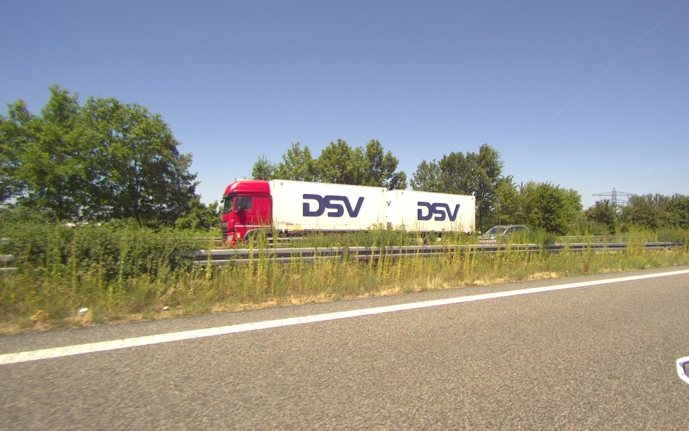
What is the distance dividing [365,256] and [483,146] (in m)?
38.7

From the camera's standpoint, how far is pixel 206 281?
20.7 ft

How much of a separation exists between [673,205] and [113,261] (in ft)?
337

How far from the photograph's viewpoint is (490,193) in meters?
43.3

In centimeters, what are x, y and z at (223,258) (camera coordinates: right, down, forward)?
(-239, 81, 710)

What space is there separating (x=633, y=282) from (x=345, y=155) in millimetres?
27721

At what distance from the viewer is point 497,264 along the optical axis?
10697 mm

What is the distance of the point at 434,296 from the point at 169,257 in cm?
503

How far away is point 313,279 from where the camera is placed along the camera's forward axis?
23.9 feet

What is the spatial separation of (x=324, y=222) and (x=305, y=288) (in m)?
14.7

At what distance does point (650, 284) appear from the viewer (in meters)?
9.01

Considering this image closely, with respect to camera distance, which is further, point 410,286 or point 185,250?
point 410,286

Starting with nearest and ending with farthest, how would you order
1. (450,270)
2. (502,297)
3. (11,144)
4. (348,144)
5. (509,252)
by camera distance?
1. (502,297)
2. (450,270)
3. (509,252)
4. (11,144)
5. (348,144)

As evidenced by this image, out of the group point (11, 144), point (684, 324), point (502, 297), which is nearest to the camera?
point (684, 324)

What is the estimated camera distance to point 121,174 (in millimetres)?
25182

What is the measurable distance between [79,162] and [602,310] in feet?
93.3

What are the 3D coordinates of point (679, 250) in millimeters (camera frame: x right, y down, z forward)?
(16284, 1630, 17431)

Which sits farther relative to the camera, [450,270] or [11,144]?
[11,144]

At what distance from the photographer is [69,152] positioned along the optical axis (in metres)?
26.5

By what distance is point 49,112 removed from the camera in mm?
25770

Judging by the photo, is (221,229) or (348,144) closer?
(221,229)

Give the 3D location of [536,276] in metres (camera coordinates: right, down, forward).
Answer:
(5.28, 1.62, 9.85)

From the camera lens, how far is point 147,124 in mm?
27411
